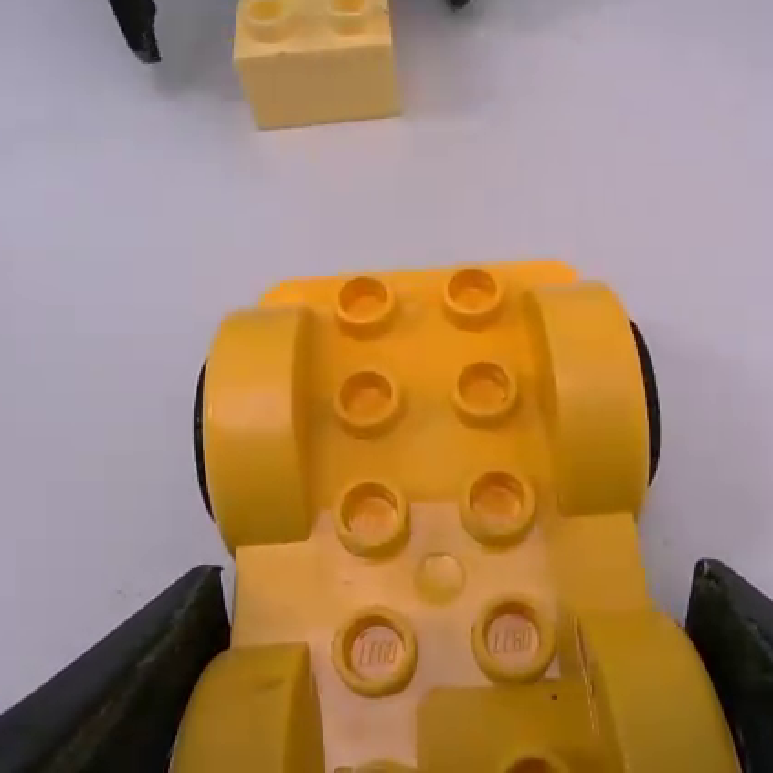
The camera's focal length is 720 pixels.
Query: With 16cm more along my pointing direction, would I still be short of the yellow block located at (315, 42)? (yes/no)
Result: no
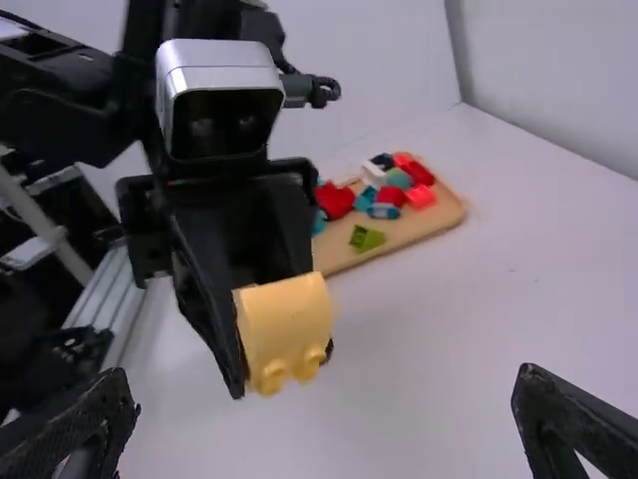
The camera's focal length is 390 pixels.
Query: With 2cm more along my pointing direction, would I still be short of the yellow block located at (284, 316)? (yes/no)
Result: yes
